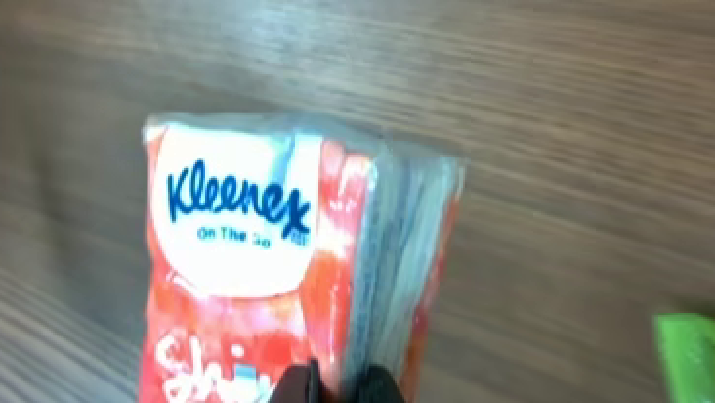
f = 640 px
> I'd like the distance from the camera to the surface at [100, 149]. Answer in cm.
30.0 cm
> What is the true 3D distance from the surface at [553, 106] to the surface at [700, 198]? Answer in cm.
5.4 cm
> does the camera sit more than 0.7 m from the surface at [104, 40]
No
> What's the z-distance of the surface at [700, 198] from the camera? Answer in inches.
7.9 in
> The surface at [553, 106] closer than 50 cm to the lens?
Yes
